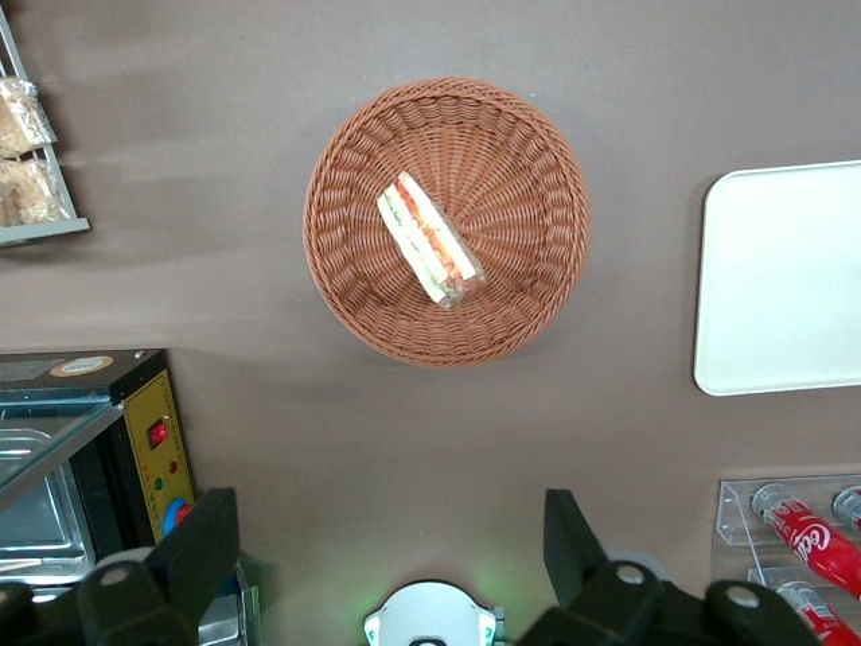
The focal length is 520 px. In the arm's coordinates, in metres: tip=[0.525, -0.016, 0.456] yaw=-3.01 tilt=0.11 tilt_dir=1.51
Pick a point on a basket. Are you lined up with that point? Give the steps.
Basket: pixel (447, 221)
Where the gripper would land: (425, 289)
Gap right in the picture ≈ 0.020 m
Gap up in the picture ≈ 0.059 m
Picture right, in the arm's axes = (cos(yaw), sin(yaw)) = (cos(-3.01), sin(-3.01)) = (-0.991, -0.131)
Picture up, in the arm's axes = (-sin(yaw), cos(yaw)) = (0.131, -0.991)
Move = gap right × picture right + gap up × picture up = 0.020 × (-0.991, -0.131) + 0.059 × (0.131, -0.991) = (-0.012, -0.061) m
Goal = tip + move = (0.525, -0.016) + (-0.012, -0.061) = (0.513, -0.077) m
Distance to move = √((-0.012)² + (-0.061)²) = 0.062 m
Lined up (within 0.02 m)? 0.062 ≥ 0.02, so no
